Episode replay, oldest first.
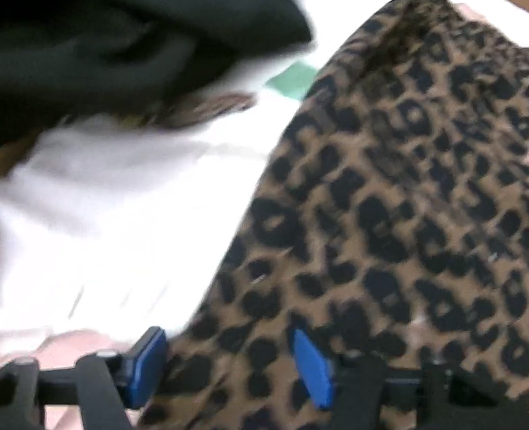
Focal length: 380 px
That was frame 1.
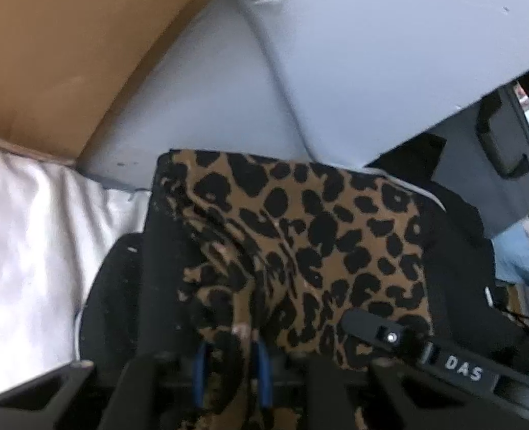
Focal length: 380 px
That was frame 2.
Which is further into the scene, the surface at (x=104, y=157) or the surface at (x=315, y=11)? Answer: The surface at (x=104, y=157).
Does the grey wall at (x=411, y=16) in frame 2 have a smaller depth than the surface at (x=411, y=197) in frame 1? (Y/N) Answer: Y.
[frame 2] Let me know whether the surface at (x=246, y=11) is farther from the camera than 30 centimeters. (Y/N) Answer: N.
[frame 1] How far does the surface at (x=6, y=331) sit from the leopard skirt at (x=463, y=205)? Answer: Approximately 24.0 centimeters.
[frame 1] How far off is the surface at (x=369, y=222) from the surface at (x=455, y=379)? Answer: Approximately 9.7 centimeters.
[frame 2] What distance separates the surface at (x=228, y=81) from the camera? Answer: Approximately 17.8 centimeters.
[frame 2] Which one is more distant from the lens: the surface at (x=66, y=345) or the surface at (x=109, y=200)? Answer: The surface at (x=109, y=200).
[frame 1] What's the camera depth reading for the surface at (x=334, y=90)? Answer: Approximately 18.5 centimeters.
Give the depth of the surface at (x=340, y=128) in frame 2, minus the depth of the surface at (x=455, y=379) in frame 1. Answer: 12.8 centimeters.
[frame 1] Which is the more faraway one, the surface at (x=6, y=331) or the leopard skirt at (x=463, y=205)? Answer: The leopard skirt at (x=463, y=205).
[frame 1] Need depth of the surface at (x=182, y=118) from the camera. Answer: Approximately 20.3 centimeters.
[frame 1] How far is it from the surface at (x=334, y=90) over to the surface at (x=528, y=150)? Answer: Approximately 14.5 centimeters.
